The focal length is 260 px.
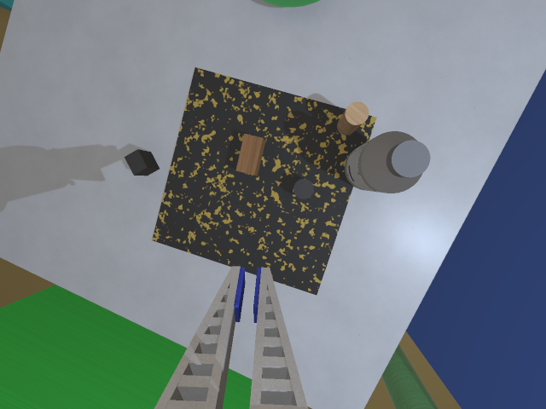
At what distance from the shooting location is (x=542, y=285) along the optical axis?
0.50 metres

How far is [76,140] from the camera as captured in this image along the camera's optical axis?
379 millimetres

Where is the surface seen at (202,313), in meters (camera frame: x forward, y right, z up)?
(0.382, -0.105, -0.164)

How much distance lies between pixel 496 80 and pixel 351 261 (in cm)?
28.8

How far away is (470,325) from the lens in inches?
24.33

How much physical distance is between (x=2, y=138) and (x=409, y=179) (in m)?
0.56

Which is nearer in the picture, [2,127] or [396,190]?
[396,190]

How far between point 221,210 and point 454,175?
313 mm

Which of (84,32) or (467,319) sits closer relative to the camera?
(84,32)

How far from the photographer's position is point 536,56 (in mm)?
309

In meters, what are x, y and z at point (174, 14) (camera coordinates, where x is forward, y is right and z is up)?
(0.348, -0.134, 0.260)

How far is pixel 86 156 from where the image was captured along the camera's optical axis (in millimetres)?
379

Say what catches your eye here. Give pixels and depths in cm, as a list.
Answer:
- block (251, 154): 32.6 cm
- cylinder (352, 118): 27.7 cm
- cap (303, 188): 32.2 cm
- bottle (387, 163): 21.9 cm

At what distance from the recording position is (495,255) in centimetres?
63.5

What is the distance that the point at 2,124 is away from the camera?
1.275ft

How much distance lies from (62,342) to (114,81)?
1.828ft

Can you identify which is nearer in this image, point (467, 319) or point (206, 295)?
point (206, 295)

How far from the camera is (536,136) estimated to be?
667 mm
